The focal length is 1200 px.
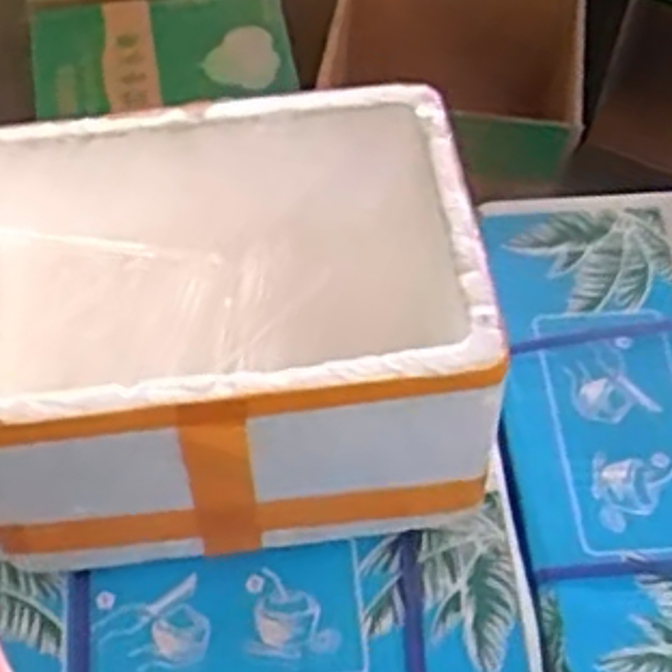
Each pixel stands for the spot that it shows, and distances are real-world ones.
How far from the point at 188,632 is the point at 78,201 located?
0.323m

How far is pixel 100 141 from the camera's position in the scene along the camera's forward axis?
2.813 ft

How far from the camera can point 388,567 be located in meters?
0.878

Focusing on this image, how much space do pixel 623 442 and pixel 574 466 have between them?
0.048 metres

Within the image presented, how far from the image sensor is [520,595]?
0.871 meters

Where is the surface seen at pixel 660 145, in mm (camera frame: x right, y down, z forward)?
(440, -259, 1668)

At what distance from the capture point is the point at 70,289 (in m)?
0.873

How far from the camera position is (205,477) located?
77.0cm

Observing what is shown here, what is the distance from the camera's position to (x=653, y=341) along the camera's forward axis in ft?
3.260

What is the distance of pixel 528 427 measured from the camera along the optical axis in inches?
37.42

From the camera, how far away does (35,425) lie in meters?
0.709

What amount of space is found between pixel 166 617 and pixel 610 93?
1.054 m

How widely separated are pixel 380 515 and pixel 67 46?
2.539 feet

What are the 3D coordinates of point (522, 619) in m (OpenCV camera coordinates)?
(0.133, 0.203, 0.864)

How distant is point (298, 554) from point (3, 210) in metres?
0.333

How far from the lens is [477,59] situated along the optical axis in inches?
57.48

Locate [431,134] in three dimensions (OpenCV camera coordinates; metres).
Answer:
(0.066, -0.140, 0.847)
